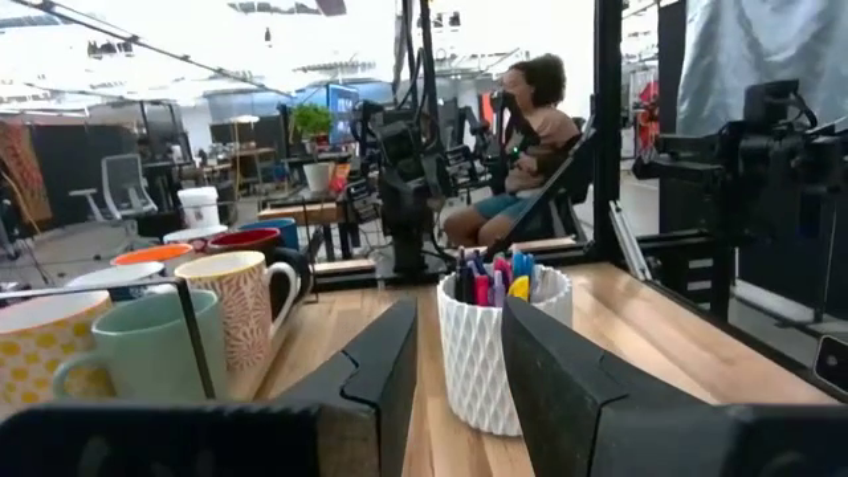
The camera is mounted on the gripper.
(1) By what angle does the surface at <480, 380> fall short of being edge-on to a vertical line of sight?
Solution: 2 degrees
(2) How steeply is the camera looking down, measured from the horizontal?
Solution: 14 degrees
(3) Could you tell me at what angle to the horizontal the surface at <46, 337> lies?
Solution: 77 degrees
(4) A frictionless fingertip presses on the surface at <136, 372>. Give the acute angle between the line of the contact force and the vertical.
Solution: 82 degrees
